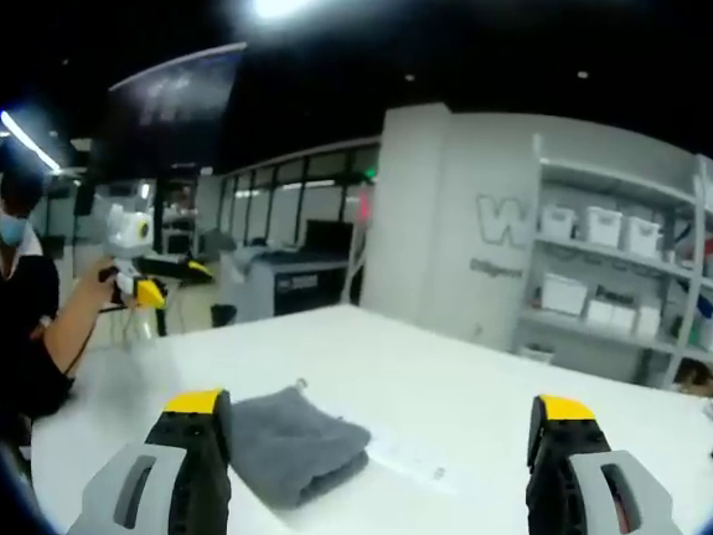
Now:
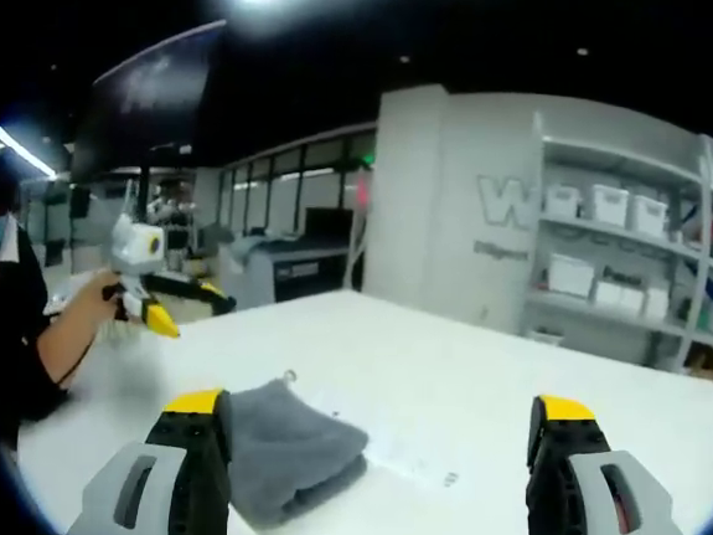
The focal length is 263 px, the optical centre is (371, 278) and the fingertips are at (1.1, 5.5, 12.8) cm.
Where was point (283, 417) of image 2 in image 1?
[298, 418]
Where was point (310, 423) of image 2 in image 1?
[321, 424]
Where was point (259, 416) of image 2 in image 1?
[278, 416]
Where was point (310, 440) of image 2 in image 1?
[322, 436]
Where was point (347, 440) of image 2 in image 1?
[352, 437]
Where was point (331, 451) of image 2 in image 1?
[340, 446]
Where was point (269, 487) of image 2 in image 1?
[288, 475]
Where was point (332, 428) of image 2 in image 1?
[339, 428]
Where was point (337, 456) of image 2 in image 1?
[345, 450]
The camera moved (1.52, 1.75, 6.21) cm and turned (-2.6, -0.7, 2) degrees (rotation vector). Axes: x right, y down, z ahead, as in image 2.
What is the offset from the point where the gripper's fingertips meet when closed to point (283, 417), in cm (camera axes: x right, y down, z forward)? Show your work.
Same point in image 1: (298, 418)
Lens distortion: too large to triangulate
Depth by eye ≈ 29.4 cm
Right of the camera ≈ -11.5 cm
Down from the camera ≈ 18.1 cm
Offset = (right, down, depth) − fingertips = (-11.5, 18.1, 29.4) − (1.1, 5.5, 12.8) = (-12.6, 12.6, 16.6) cm
Between the fingers? no
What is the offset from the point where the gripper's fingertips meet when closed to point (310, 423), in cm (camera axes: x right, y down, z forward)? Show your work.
Same point in image 1: (321, 424)
Lens distortion: too large to triangulate
Depth by eye ≈ 28.8 cm
Right of the camera ≈ -7.7 cm
Down from the camera ≈ 18.3 cm
Offset = (right, down, depth) − fingertips = (-7.7, 18.3, 28.8) − (1.1, 5.5, 12.8) = (-8.8, 12.8, 16.0) cm
Between the fingers? no
